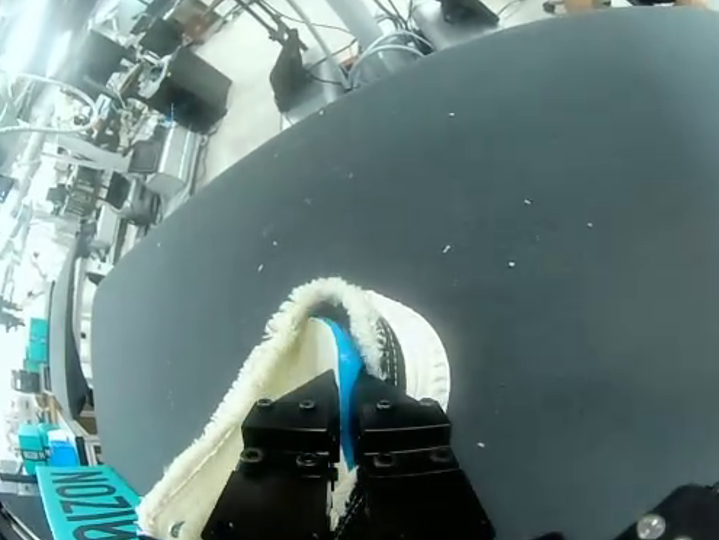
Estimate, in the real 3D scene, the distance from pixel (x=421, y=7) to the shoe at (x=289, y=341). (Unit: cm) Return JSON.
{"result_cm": 111.2}
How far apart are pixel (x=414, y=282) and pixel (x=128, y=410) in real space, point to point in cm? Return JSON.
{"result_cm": 38.8}
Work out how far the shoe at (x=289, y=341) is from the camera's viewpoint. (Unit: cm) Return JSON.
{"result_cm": 12.4}
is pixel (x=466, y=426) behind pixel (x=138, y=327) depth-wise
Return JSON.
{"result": false}
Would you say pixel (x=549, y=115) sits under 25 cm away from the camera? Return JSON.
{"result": true}
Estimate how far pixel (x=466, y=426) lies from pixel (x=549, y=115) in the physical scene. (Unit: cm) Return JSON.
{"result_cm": 16.0}
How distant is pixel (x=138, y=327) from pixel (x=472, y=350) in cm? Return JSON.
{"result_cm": 34.8}
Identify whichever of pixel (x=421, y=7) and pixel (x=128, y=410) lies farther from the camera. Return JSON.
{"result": "pixel (x=421, y=7)"}
